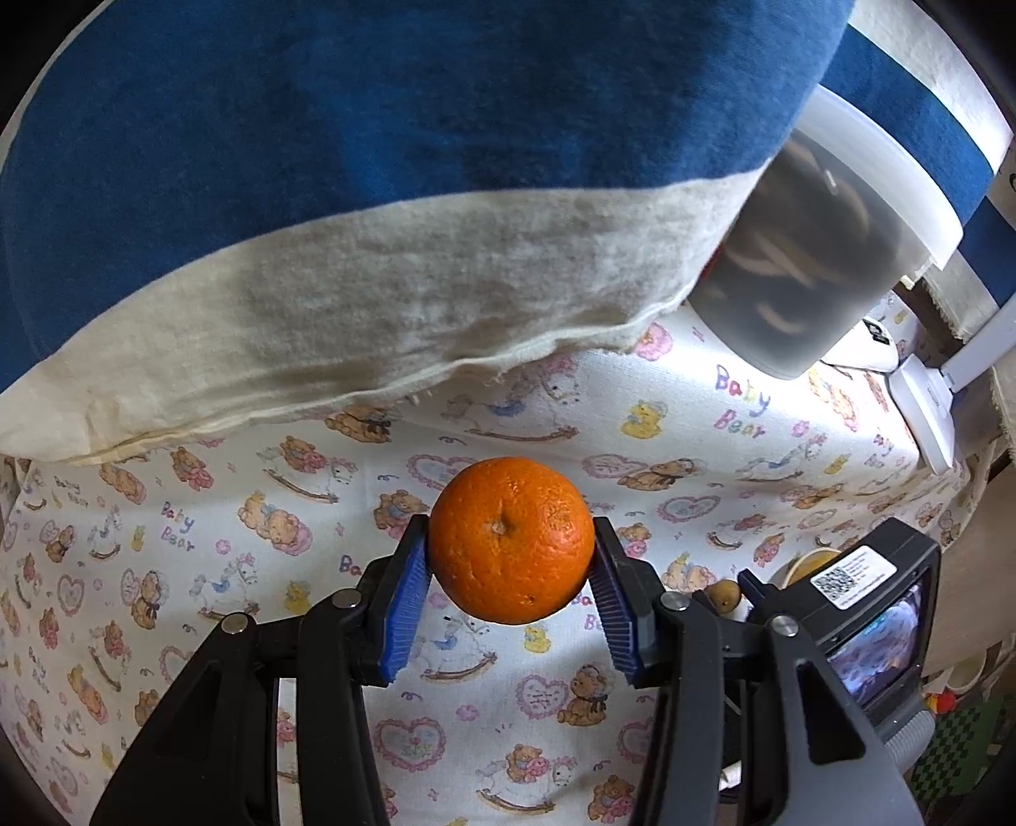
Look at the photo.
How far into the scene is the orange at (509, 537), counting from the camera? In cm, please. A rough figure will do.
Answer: 10 cm
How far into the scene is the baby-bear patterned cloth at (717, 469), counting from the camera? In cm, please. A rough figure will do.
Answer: 16 cm
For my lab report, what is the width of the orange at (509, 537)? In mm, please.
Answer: 45 mm
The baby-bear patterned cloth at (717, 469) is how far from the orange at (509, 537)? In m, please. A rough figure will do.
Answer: 0.11 m
